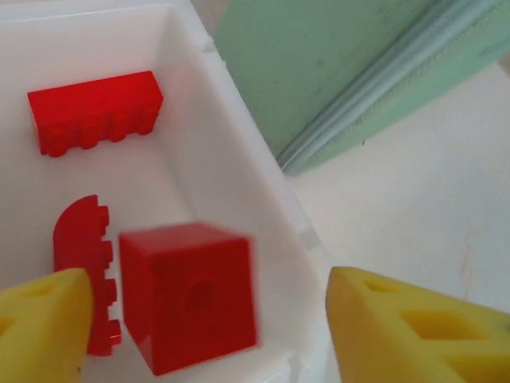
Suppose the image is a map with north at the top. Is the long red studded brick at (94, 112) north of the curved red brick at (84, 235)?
yes

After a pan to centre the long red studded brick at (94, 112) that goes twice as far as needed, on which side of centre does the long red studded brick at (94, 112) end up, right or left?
right

